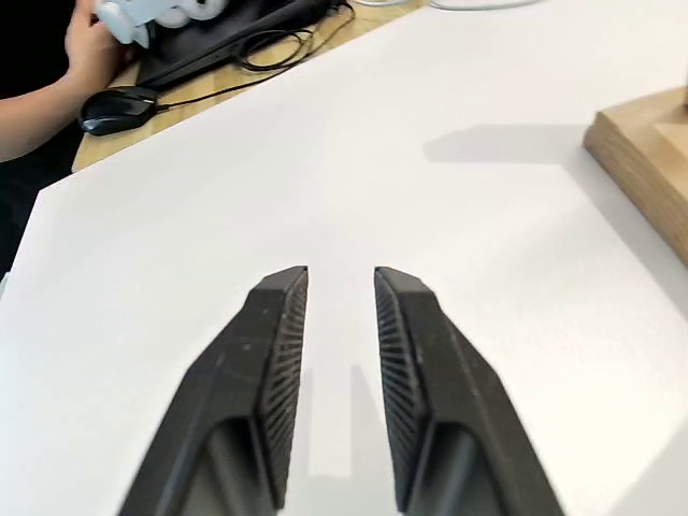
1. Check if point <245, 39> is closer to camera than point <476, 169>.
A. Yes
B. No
B
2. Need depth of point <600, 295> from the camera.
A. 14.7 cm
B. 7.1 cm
A
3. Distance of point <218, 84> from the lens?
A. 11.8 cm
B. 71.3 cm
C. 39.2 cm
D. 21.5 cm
C
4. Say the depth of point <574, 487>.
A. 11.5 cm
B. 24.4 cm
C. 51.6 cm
A
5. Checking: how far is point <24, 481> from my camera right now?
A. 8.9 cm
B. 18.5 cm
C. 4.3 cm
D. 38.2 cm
B
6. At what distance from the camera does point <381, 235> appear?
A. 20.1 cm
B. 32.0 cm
A
